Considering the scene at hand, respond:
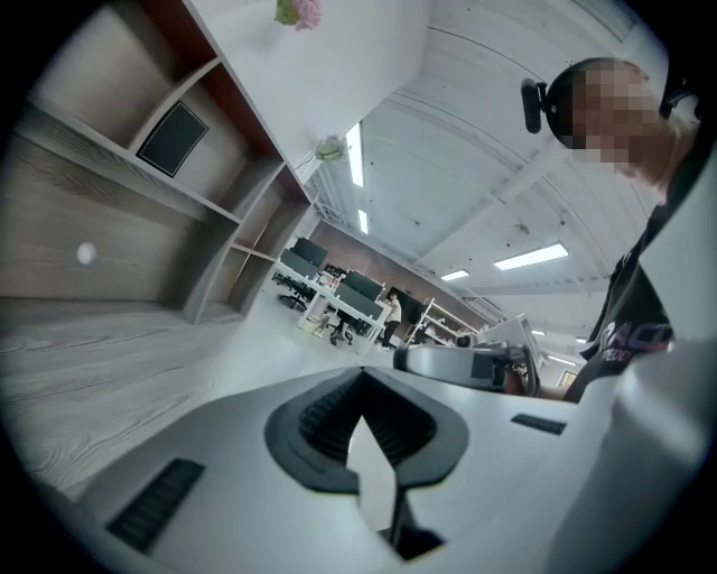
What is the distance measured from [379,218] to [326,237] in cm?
175.9

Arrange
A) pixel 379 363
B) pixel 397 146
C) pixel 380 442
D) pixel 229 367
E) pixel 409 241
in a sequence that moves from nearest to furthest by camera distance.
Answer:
1. pixel 380 442
2. pixel 229 367
3. pixel 397 146
4. pixel 379 363
5. pixel 409 241

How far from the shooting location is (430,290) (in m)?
4.75

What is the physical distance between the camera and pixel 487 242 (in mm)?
2434

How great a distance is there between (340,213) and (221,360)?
469.0cm

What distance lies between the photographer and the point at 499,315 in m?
4.35

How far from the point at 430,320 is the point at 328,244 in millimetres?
3701

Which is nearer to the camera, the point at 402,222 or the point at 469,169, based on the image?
the point at 469,169

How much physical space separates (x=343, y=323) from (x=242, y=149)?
2733 millimetres

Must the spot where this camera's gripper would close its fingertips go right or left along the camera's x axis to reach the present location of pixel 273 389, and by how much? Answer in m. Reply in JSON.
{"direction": "left", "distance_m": 0.051}

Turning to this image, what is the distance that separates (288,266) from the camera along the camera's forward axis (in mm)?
2625

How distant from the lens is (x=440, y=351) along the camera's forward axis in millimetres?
105

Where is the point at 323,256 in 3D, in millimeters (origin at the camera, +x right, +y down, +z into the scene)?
(-572, -538, 2688)

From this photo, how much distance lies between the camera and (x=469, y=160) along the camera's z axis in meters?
1.36

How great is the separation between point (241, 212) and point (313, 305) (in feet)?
7.58

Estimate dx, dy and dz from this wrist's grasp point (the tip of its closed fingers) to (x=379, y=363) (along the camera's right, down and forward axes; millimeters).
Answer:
(379, 1337, 2888)

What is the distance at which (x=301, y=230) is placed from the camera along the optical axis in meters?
4.68

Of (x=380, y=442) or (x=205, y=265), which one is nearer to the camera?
(x=380, y=442)

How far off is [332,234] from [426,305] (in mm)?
3469

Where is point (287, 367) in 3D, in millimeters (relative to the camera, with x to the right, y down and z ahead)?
(-228, 251, 494)

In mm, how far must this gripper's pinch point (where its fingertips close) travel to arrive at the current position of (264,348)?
539

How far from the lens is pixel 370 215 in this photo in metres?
4.00

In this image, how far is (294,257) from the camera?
2.63 meters

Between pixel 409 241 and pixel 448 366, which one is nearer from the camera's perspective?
pixel 448 366

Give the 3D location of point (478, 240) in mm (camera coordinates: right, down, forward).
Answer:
(2103, -854, 2542)

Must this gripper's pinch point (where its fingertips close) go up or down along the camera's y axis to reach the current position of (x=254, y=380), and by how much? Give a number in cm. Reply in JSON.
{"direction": "down", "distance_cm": 17.7}

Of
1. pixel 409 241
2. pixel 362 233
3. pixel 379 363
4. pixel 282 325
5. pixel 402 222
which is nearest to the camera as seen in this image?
pixel 282 325
